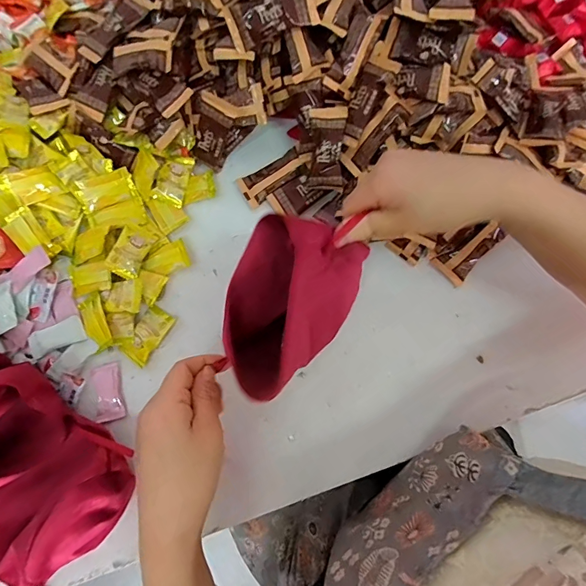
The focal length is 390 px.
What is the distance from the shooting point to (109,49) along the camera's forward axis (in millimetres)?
391

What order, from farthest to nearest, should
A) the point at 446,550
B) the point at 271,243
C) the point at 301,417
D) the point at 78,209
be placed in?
the point at 78,209, the point at 301,417, the point at 271,243, the point at 446,550

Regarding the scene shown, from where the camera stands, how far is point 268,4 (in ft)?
1.128

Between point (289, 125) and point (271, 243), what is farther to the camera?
point (289, 125)

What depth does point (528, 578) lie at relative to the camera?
0.213m

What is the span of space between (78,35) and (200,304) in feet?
1.038

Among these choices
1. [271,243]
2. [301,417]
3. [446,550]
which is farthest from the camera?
[301,417]

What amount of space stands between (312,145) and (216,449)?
0.306 m

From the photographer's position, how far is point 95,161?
0.416 m

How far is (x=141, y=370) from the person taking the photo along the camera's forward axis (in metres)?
0.389

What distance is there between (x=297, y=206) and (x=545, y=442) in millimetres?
622

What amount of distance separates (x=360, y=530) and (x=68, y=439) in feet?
0.867

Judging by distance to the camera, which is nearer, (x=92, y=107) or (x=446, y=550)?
(x=446, y=550)

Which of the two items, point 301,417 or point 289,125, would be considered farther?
point 289,125

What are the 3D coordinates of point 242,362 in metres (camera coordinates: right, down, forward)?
(-0.037, 0.050, 0.283)

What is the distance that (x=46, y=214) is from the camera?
1.348 ft

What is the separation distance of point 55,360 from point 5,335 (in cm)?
5.3

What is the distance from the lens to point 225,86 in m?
0.412

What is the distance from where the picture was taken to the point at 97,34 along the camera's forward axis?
39.6 centimetres

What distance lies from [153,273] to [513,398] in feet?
1.230

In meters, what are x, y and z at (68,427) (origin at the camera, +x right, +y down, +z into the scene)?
(-0.200, 0.120, 0.350)

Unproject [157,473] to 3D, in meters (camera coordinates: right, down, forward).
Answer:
(-0.089, 0.118, 0.257)

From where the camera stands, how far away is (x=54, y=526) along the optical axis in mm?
305
